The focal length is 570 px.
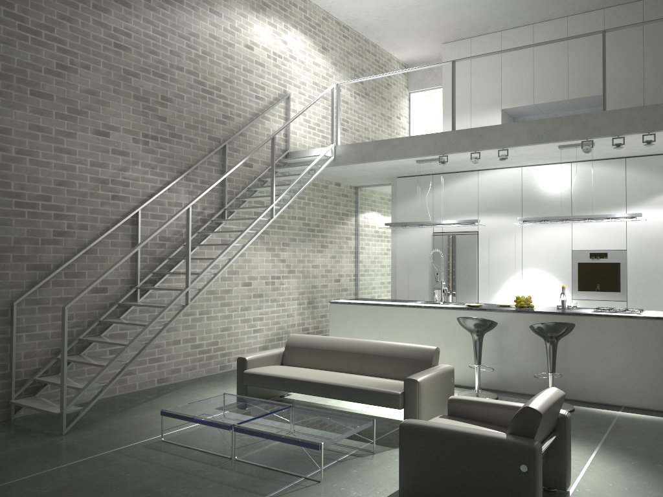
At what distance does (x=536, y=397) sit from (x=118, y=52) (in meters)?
5.77

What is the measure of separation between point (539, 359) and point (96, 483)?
15.8 feet

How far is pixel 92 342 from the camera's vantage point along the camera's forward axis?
6214 mm

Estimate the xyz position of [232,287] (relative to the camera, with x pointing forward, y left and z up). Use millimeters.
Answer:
(8135, 1399, -555)

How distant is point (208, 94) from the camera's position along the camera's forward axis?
7772mm

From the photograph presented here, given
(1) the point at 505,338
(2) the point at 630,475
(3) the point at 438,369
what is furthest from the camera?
(1) the point at 505,338

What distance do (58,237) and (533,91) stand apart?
337 inches

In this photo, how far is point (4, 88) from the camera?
217 inches

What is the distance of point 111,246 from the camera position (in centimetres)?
650

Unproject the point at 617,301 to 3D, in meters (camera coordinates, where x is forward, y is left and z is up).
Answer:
(7.90, -3.93, -0.73)

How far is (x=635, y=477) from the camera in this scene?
4.09m

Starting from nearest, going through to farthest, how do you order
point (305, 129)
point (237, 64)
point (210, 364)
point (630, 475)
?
point (630, 475) < point (210, 364) < point (237, 64) < point (305, 129)

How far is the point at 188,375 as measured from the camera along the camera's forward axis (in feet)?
24.4

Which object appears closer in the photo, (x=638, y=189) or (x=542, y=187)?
(x=638, y=189)

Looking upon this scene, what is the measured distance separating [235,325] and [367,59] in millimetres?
6206

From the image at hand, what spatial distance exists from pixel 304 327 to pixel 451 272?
257cm

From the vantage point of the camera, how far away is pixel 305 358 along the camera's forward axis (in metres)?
6.27

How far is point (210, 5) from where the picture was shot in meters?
7.83

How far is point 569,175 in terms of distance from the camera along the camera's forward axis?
27.1 feet

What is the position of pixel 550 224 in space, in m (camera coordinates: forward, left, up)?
(8.38, -3.20, 0.34)

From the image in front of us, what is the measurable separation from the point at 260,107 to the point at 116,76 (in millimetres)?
2533

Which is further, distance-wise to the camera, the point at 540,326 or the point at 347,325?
the point at 347,325

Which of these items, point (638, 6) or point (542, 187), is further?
point (638, 6)
